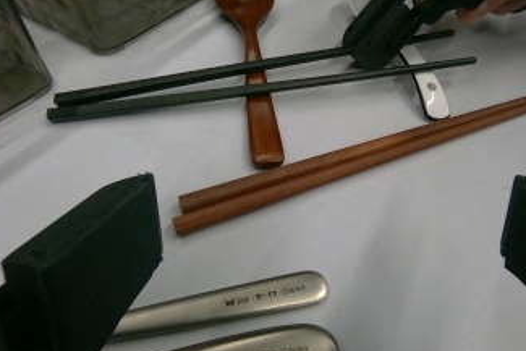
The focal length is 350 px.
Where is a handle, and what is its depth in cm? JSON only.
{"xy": [295, 290], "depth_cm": 13.1}
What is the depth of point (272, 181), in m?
0.158
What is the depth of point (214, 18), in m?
0.243
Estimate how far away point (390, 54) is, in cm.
21.2
